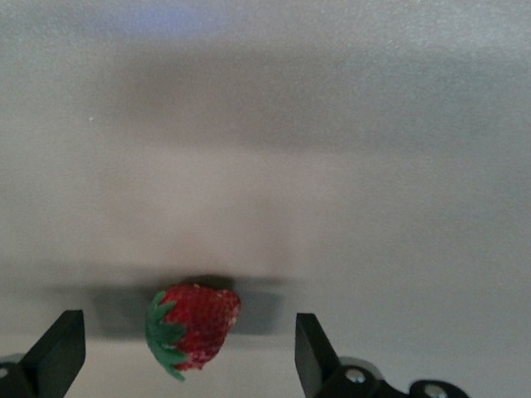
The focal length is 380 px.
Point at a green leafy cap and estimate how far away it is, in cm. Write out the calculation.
Position in the image: (161, 333)
Endpoints: (162, 291), (168, 372)
Size in pixels = sqrt((168 - 162)^2 + (372 - 291)^2) = 81 px
Physical size: about 2.8 cm
Distance from the camera = focal length * physical size / size in pixels = 380 * 2.8 / 81 = 13.1 cm
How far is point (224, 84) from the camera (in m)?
0.123
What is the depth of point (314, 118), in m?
0.128
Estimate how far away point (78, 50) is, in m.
0.118
